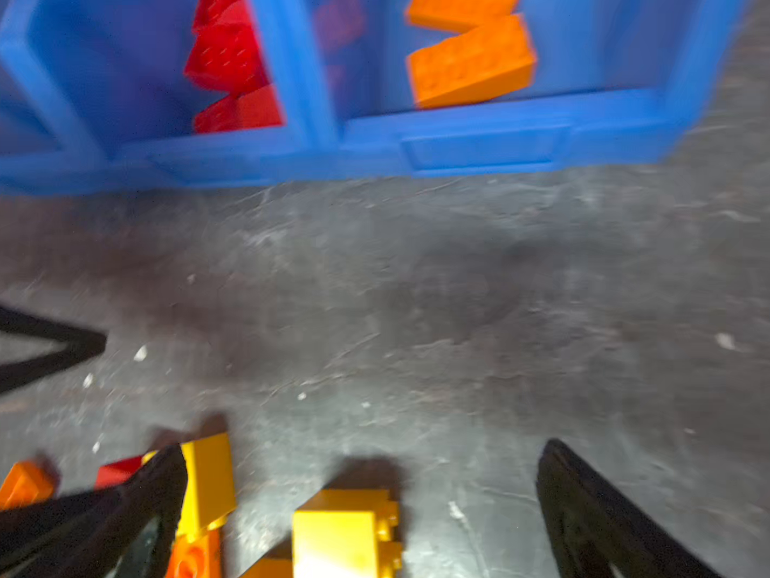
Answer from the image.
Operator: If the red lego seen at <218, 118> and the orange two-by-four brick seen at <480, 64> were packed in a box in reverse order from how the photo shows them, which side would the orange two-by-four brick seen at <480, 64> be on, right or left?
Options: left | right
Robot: left
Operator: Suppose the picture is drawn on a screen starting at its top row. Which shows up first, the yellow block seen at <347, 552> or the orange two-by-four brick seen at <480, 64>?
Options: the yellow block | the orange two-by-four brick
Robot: the orange two-by-four brick
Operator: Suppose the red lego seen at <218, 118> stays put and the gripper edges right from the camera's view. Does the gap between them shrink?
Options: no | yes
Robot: no
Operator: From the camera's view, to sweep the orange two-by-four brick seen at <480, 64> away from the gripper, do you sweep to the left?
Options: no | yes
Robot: no
